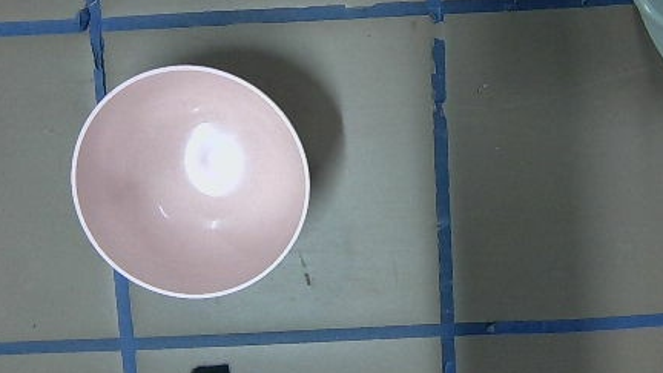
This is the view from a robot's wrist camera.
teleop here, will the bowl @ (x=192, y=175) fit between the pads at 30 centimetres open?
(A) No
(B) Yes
(B)
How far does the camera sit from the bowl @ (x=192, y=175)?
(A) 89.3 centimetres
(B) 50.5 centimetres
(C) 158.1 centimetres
(B)
